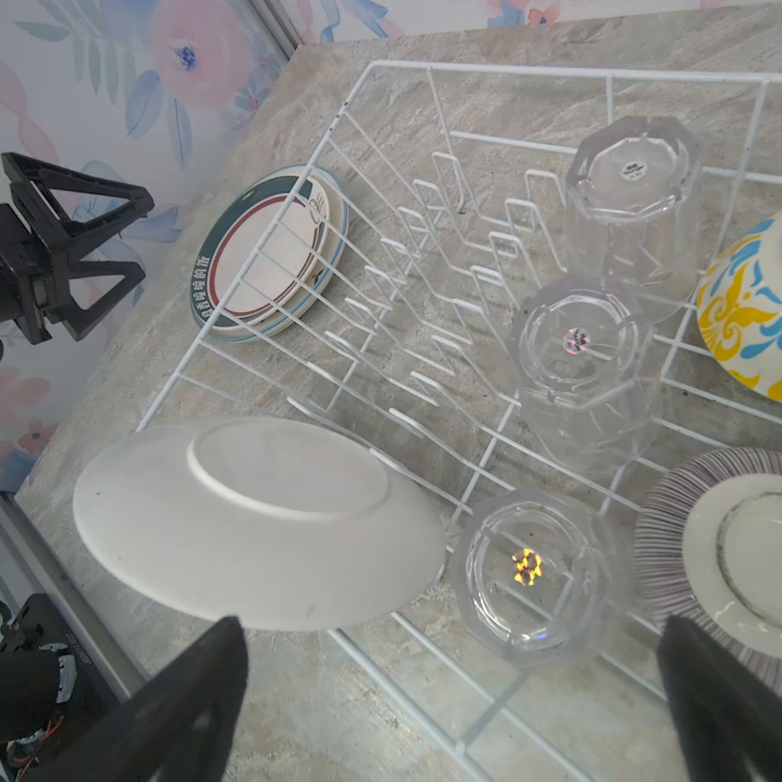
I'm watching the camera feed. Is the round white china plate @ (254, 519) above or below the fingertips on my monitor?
In the shot, the round white china plate @ (254, 519) is above the fingertips.

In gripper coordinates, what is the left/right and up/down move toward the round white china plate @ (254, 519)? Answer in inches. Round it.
It's 4 inches left and 2 inches down in the gripper's frame.

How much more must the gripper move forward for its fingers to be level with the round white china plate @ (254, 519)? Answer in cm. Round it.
That'd be 10 centimetres.

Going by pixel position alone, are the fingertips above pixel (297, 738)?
Yes.

